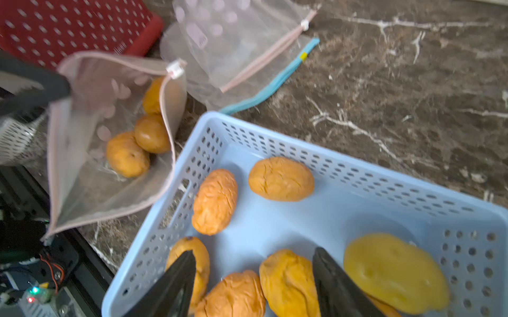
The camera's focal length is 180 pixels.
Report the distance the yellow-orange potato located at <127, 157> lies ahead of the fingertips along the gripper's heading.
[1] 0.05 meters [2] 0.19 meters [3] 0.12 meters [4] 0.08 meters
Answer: [2]
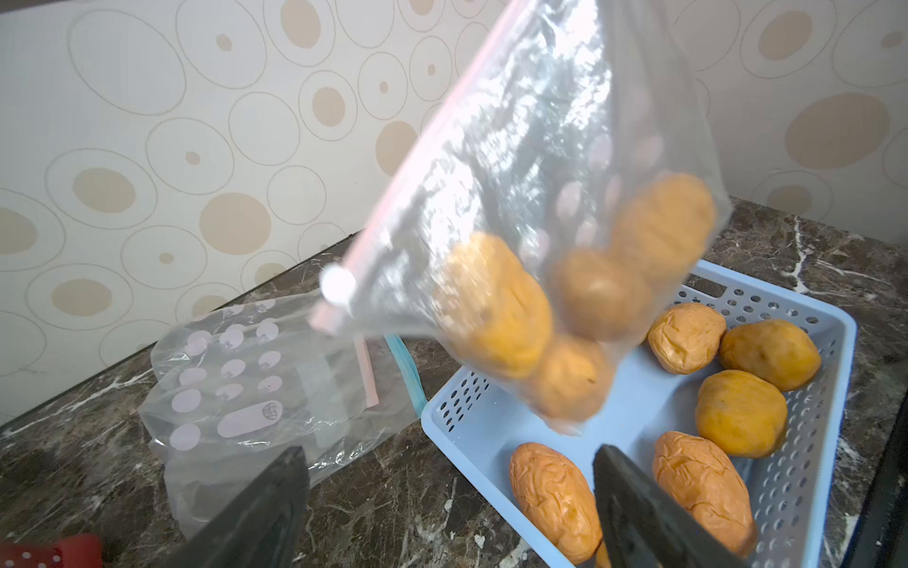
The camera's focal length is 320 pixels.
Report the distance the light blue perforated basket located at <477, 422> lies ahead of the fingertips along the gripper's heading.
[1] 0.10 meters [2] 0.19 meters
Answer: [2]
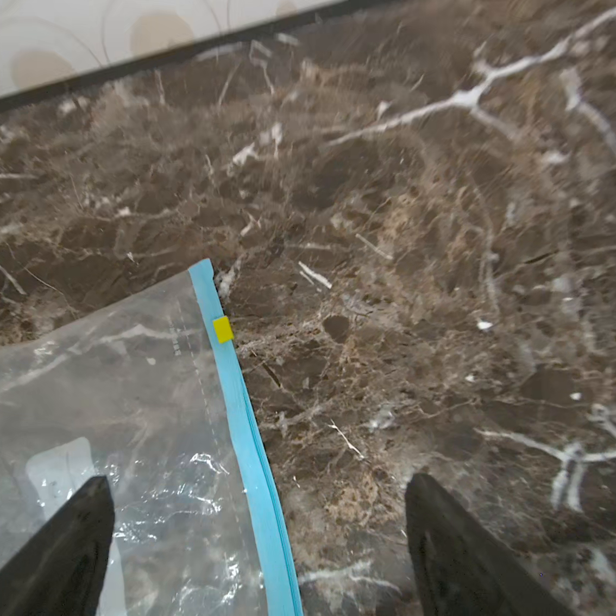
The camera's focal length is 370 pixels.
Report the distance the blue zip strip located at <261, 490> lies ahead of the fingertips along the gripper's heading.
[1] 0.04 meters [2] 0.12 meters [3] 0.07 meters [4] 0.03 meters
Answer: [3]
